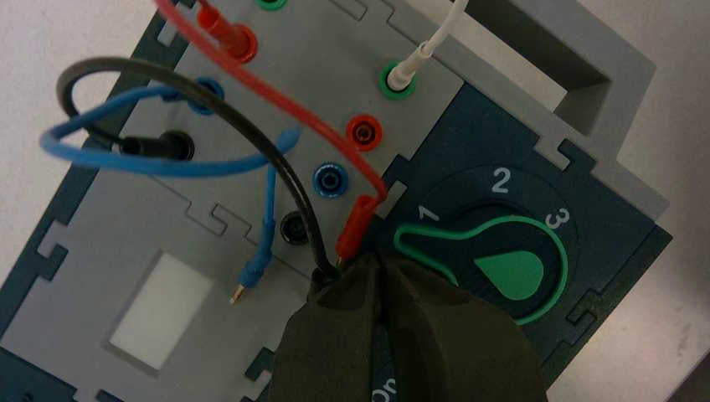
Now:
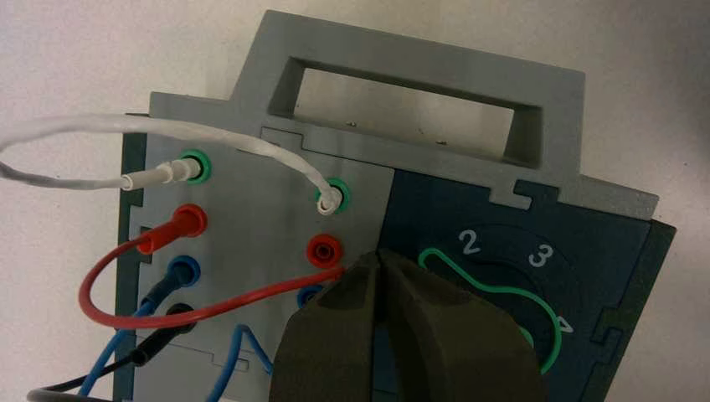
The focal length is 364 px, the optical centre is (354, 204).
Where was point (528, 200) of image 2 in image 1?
[567, 162]
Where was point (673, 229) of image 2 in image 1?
[670, 238]
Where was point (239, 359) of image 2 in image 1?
[218, 219]
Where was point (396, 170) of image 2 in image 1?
[465, 83]
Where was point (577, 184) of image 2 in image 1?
[611, 164]
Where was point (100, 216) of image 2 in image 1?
[89, 45]
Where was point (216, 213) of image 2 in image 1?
[270, 50]
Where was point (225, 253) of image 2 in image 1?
[259, 96]
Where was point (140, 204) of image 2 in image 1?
[190, 5]
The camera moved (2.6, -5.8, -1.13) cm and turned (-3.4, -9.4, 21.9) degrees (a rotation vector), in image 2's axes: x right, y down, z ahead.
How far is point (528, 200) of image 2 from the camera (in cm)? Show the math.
Same point in image 1: (567, 162)
Lens distortion: small
Corrected for the turn = (567, 162) rotated by (3.4, 9.4, -21.9) degrees = (618, 35)
Disparity in y = 35 − 200 = -165 px
Pixels from centre = 35 − 204 = -169 px
Depth = (focal length × move down − pixels from centre × move ahead) / disparity = (364 × (-5.8) − (-169) × (-1.13)) / (-165) = (-2111.2 − 190.97) / (-165) = -2302.17 / (-165) = 14.0 cm
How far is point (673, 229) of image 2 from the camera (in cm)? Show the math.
Same point in image 1: (670, 238)
Lens distortion: small
Corrected for the turn = (670, 238) rotated by (3.4, 9.4, -21.9) degrees = (778, 65)
Disparity in y = 65 − 229 = -164 px
Pixels from centre = 65 − 204 = -139 px
Depth = (focal length × move down − pixels from centre × move ahead) / disparity = (364 × (-5.8) − (-139) × (-1.13)) / (-164) = (-2111.2 − 157.07) / (-164) = -2268.27 / (-164) = 13.8 cm
